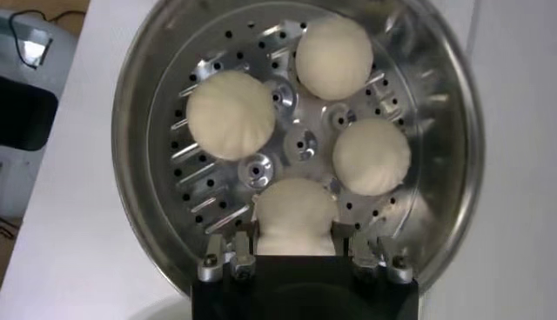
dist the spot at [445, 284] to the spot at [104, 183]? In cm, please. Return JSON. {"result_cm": 52.0}
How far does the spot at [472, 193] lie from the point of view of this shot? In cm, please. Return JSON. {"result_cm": 23.6}
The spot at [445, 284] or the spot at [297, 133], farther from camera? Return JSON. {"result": "spot at [445, 284]"}
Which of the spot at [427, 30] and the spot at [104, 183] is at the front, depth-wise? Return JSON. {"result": "spot at [427, 30]"}
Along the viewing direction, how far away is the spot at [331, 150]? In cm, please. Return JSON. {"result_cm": 28.6}
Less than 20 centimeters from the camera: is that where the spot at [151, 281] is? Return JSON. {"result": false}
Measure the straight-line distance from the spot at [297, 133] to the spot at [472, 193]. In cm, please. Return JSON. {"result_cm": 16.0}
